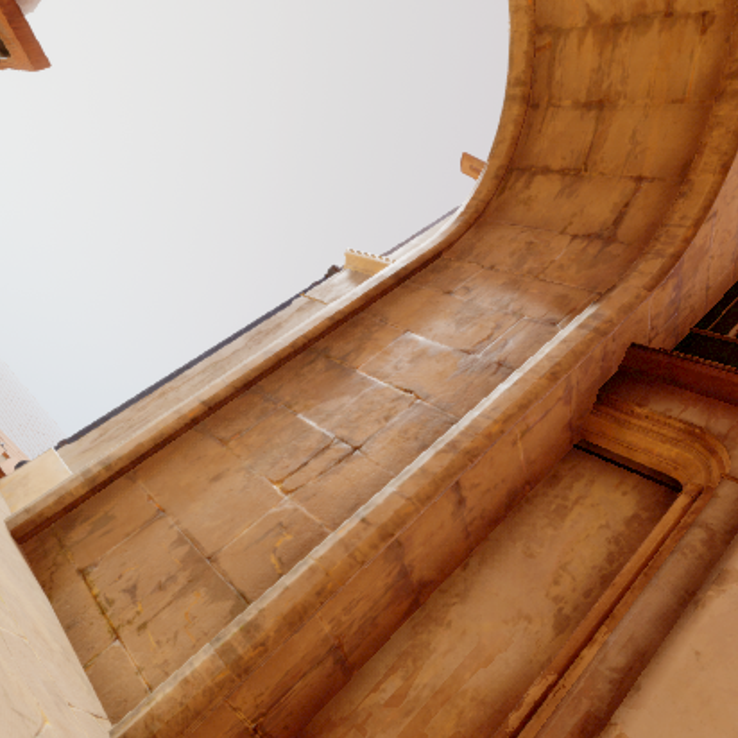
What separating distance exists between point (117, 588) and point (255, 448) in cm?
142

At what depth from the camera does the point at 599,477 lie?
4529mm

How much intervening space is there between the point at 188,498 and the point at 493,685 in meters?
2.62

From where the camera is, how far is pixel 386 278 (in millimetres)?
6313

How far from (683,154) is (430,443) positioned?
385 centimetres

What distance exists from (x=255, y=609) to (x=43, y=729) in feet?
3.94

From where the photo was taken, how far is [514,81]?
685 centimetres

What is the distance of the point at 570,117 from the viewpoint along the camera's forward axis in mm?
6442

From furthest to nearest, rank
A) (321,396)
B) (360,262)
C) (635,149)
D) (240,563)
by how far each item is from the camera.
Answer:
(360,262)
(635,149)
(321,396)
(240,563)

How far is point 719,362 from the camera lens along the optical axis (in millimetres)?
5328

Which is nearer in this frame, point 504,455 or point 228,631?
point 228,631

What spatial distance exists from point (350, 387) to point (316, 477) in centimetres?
106

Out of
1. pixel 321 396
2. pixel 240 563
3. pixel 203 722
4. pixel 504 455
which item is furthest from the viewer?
pixel 321 396

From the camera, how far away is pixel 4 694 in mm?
2280

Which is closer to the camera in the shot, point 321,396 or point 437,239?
point 321,396

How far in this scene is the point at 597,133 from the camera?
20.3ft

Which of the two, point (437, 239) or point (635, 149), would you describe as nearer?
point (635, 149)

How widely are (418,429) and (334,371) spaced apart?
1.27 m

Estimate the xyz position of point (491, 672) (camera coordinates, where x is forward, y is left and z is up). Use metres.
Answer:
(3.52, -0.80, -1.98)

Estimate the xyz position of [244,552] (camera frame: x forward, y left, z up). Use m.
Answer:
(3.88, 0.84, -1.27)

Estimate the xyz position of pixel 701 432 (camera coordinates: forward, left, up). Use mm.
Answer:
(4205, -2554, -495)

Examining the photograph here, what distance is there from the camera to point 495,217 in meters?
6.77

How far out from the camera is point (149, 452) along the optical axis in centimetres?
504
